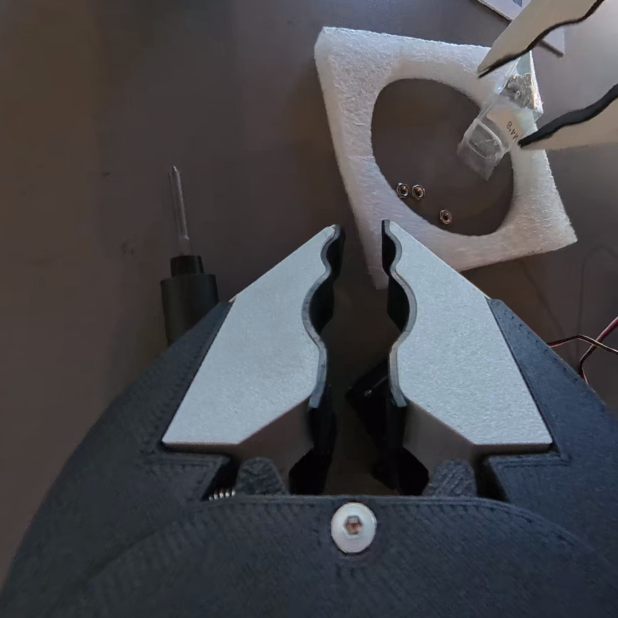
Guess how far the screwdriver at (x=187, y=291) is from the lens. 126 millimeters, roughly.
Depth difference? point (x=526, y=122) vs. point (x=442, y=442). By about 100 millimeters.
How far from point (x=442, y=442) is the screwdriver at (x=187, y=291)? My estimate is 89 millimeters.
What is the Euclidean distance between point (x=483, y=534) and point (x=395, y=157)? 158 millimeters or so.
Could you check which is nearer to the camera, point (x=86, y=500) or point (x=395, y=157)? Point (x=86, y=500), by the look of it.
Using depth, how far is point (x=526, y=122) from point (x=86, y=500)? Approximately 212 millimeters.
